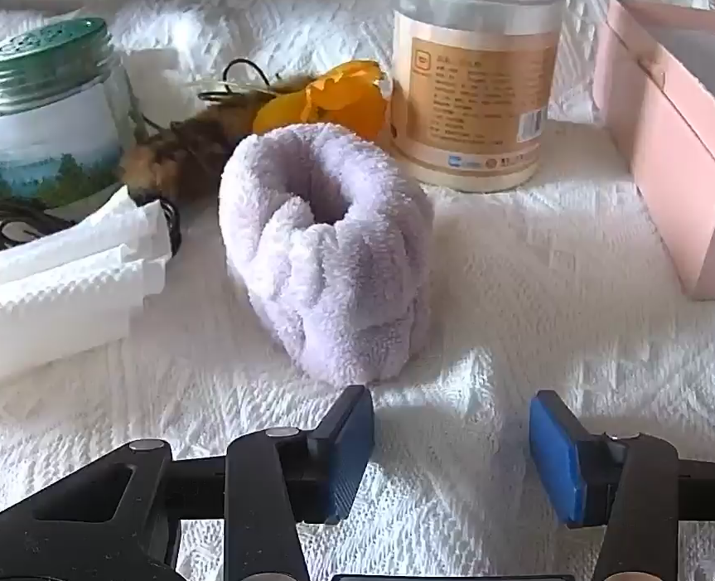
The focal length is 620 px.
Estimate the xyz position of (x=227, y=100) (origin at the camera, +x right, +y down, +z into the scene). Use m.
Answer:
(-0.064, -0.089, 0.281)

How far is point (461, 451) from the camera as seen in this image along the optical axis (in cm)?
15.7

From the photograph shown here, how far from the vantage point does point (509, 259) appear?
224 millimetres

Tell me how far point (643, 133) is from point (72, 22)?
0.275 metres

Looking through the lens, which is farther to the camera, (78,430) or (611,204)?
(611,204)

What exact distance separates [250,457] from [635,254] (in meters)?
0.184

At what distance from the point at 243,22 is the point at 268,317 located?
29.5 cm

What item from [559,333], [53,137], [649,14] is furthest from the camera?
[649,14]

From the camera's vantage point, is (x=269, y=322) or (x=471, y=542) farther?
(x=269, y=322)

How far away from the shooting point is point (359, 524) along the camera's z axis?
143mm

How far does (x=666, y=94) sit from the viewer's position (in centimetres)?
22.4

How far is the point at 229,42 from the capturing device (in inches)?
14.92

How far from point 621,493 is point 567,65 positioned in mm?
323

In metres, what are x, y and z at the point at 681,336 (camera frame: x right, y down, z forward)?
(0.108, 0.017, 0.188)

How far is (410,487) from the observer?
0.492 feet

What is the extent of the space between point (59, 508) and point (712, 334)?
0.198m

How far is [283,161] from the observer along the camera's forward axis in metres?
0.191

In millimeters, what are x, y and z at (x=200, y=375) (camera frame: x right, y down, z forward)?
(-49, 26, 186)

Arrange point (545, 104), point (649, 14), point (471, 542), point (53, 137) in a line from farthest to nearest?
point (649, 14) > point (545, 104) > point (53, 137) > point (471, 542)

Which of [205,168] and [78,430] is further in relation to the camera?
[205,168]

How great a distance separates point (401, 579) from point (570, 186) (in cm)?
23.7

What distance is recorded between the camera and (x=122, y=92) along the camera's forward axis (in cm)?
24.9

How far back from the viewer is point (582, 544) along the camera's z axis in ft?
0.437
